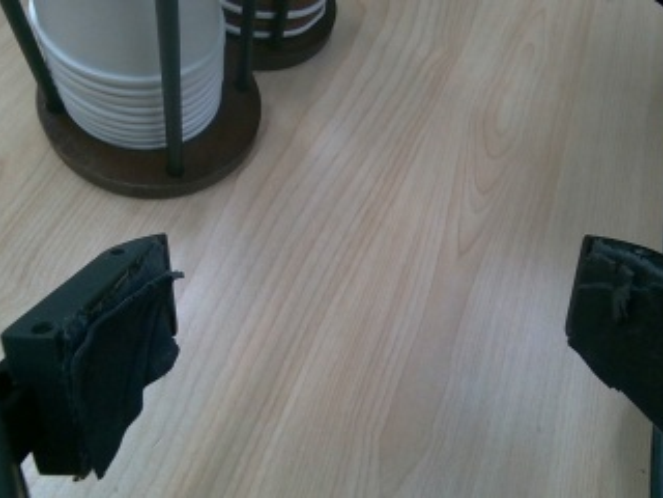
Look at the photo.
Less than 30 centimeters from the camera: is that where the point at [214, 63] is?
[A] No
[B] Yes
[B]
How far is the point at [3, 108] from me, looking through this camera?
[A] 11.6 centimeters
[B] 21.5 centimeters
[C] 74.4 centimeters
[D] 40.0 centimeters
[B]
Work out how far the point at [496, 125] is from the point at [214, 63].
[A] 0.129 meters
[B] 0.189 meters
[B]
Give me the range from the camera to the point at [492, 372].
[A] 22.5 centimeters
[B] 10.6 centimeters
[A]
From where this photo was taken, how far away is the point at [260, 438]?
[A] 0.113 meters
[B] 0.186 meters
[B]
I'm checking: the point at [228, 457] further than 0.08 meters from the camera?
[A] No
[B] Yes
[B]
